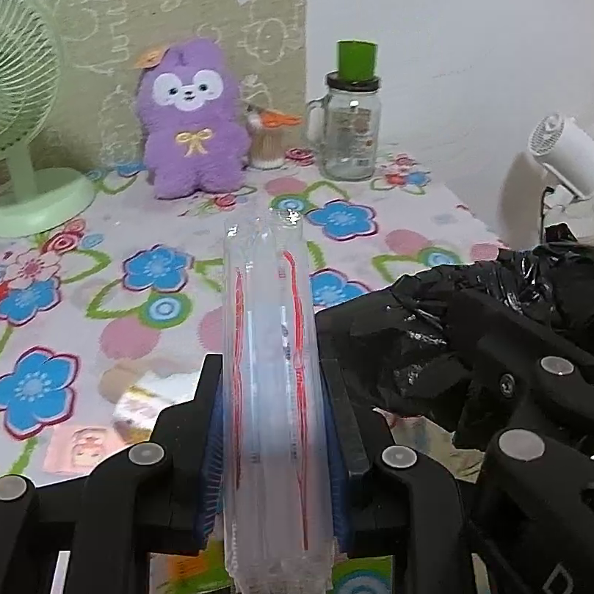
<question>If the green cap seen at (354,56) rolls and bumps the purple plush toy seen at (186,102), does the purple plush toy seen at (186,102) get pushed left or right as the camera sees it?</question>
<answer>left</answer>
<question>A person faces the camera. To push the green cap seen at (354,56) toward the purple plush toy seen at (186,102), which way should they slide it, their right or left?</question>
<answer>right</answer>
